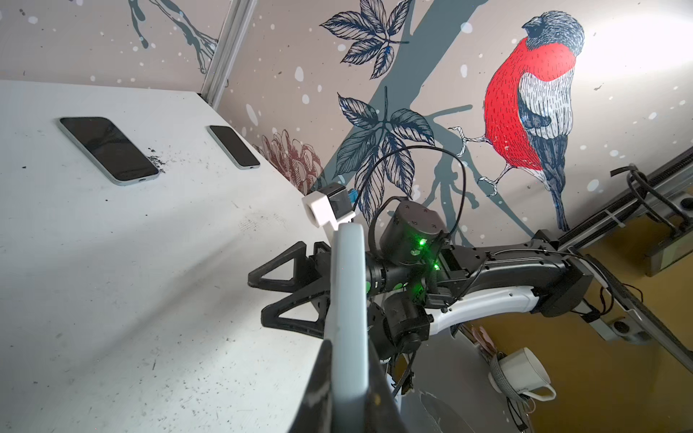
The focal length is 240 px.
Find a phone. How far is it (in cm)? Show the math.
Pixel: (95, 134)
Endpoints: (77, 117), (141, 181)
Apparent size = √((141 - 77)² + (181 - 117)²) = 91 px
Actual size ≈ 15.2 cm
Distance = focal length · actual size / apparent size = 240 · 15.2 / 91 = 40.1 cm
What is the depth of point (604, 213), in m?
0.561
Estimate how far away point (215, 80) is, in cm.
75.0
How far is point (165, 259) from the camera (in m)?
0.375
